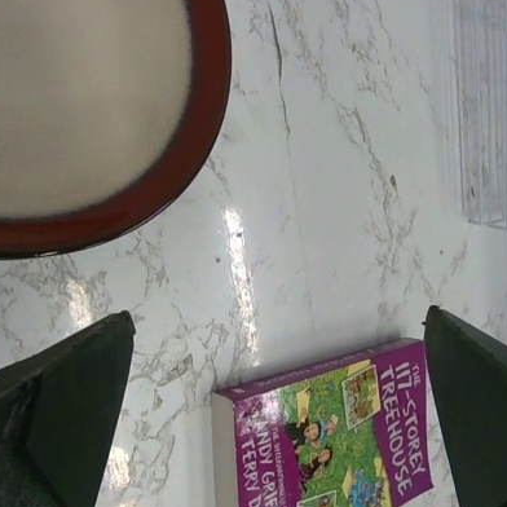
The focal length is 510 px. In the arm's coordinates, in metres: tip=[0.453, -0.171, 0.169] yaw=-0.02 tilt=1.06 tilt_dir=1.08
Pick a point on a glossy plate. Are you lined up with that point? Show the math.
Glossy plate: pixel (45, 82)
Going straight down, the gripper lands at: (96, 294)
Error right in the picture: about -0.035 m
Error up in the picture: about 0.097 m
Picture right, in the arm's axes = (cos(yaw), sin(yaw)) = (cos(-0.02), sin(-0.02)) = (1.000, -0.020)
Picture up, in the arm's axes = (-sin(yaw), cos(yaw)) = (0.020, 1.000)
Move = error right * picture right + error up * picture up = -0.035 * (1.000, -0.020) + 0.097 * (0.020, 1.000) = (-0.033, 0.098) m
New position = tip + move = (0.453, -0.171) + (-0.033, 0.098) = (0.420, -0.073) m
Distance to move = sqrt((-0.033)^2 + 0.098^2) = 0.103 m
Lined up (within 0.02 m)? 0.103 >= 0.02, so no
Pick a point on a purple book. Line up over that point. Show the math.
Purple book: pixel (321, 442)
Going straight down, the gripper lands at: (96, 294)
Error right in the picture: about 0.150 m
Error up in the picture: about -0.109 m
Picture right, in the arm's axes = (cos(yaw), sin(yaw)) = (cos(-0.02), sin(-0.02)) = (1.000, -0.020)
Picture up, in the arm's axes = (-sin(yaw), cos(yaw)) = (0.020, 1.000)
Move = error right * picture right + error up * picture up = 0.150 * (1.000, -0.020) + (-0.109) * (0.020, 1.000) = (0.148, -0.112) m
New position = tip + move = (0.453, -0.171) + (0.148, -0.112) = (0.601, -0.283) m
Distance to move = sqrt(0.148^2 + (-0.112)^2) = 0.186 m
Lined up already (within 0.02 m)? 0.186 >= 0.02, so no
